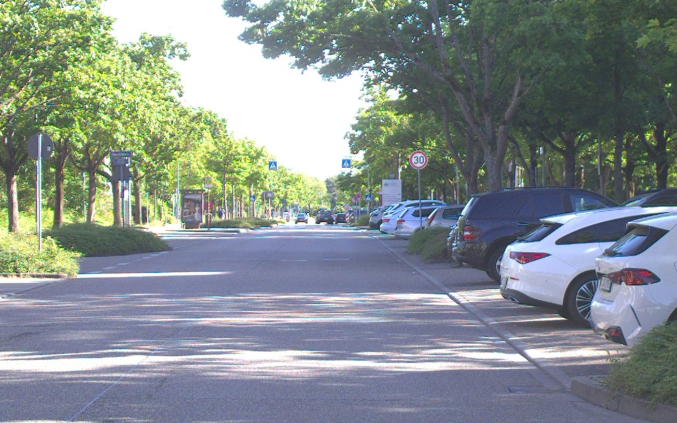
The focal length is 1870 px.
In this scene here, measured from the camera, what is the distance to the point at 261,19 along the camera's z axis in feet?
159

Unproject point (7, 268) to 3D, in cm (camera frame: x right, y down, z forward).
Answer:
(-580, 100, 3291)

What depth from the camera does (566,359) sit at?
18948mm

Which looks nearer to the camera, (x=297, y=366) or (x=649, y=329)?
(x=649, y=329)

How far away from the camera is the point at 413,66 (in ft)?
188

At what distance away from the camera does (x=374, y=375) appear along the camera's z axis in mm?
17364

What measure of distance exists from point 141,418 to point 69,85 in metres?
52.2

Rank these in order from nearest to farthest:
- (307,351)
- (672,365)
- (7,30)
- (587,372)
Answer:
1. (672,365)
2. (587,372)
3. (307,351)
4. (7,30)

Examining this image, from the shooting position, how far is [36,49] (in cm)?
6029

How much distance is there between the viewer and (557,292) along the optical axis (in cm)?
2227

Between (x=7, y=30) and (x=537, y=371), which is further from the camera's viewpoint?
(x=7, y=30)

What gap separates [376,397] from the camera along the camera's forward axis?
50.4 feet

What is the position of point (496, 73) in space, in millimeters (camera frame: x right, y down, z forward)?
(4880, -4251, 58001)

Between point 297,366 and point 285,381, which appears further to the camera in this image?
point 297,366

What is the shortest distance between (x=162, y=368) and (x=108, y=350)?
2.39m

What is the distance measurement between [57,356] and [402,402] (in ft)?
18.3

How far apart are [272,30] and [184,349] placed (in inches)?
1141

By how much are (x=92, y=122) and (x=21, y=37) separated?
10933 millimetres

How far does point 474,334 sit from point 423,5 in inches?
1103

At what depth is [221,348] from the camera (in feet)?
65.7

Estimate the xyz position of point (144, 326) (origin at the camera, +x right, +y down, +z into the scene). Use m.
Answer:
(-2.48, 1.46, 23.94)

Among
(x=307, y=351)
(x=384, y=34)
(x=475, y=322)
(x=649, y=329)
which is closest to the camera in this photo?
(x=649, y=329)

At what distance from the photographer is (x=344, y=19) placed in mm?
48388
